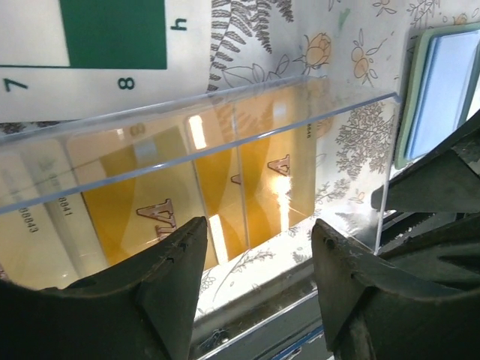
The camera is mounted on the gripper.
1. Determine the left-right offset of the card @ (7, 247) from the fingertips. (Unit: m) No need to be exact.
0.09 left
